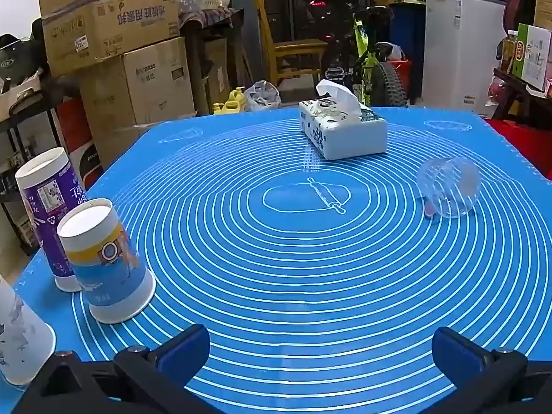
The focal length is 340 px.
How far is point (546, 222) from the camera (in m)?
0.331
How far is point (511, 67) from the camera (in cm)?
100.7
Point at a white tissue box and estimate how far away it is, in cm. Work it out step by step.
Position in the image: (343, 128)
Endpoints: (320, 154), (362, 104)
Span in the image = √((362 − 320)² + (154 − 104)²) = 65 px
Actual span ≈ 8.6 cm
Distance from the camera = focal length × actual span / span in the image = 340 × 8.6 / 65 = 45.0 cm
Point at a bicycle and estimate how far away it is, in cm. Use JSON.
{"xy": [363, 55], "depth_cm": 112.2}
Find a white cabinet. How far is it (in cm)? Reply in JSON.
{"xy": [464, 50], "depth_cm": 123.6}
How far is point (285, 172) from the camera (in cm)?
42.9
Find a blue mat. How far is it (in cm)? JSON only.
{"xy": [323, 269], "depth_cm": 28.8}
